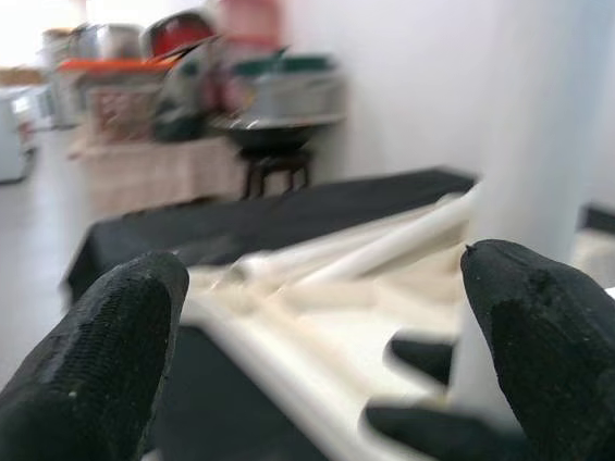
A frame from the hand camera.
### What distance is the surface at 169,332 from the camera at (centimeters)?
About 8.4cm from the camera.

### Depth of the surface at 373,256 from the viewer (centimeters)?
Roughly 58.0cm from the viewpoint.

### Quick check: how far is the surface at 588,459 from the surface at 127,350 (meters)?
It comes to 0.068m.

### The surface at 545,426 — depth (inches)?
It's roughly 2.8in from the lens.

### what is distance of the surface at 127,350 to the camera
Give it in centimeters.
That's 6.9cm.

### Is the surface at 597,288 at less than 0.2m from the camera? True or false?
True

